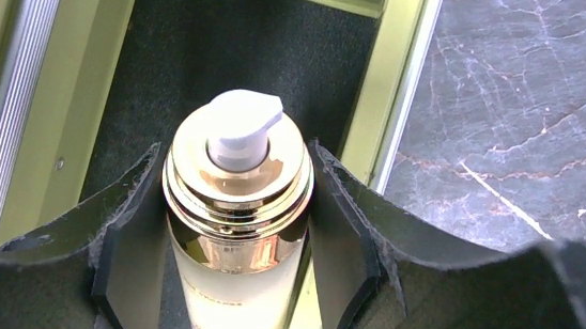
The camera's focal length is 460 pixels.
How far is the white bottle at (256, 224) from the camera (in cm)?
12.1
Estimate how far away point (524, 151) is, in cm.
21.3
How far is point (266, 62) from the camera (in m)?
0.234
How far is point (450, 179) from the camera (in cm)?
22.2
